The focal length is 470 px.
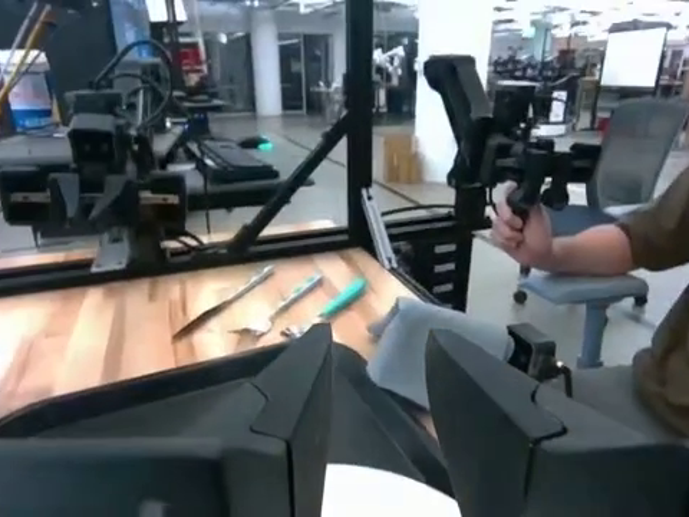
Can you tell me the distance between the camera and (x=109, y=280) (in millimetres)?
800

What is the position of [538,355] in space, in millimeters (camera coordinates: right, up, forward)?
(195, -98, 467)

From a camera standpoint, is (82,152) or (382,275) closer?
(82,152)

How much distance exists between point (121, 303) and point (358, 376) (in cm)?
43.1

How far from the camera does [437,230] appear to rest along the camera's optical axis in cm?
96.3

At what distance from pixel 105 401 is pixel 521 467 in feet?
1.646

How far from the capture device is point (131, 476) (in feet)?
0.115

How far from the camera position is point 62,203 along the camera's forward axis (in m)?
0.482

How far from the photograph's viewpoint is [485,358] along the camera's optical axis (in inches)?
3.40

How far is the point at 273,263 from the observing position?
856 millimetres

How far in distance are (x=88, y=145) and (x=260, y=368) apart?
1.006 ft

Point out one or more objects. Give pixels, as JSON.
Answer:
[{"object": "control handle", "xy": [505, 137]}]

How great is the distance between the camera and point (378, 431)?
0.435 metres

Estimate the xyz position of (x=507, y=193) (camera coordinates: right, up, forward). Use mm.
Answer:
(221, 89, 636)

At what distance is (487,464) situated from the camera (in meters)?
0.072

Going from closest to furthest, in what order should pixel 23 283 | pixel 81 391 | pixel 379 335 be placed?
pixel 81 391 < pixel 379 335 < pixel 23 283

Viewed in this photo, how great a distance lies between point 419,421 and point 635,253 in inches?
20.35

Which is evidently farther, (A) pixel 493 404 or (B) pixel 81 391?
(B) pixel 81 391
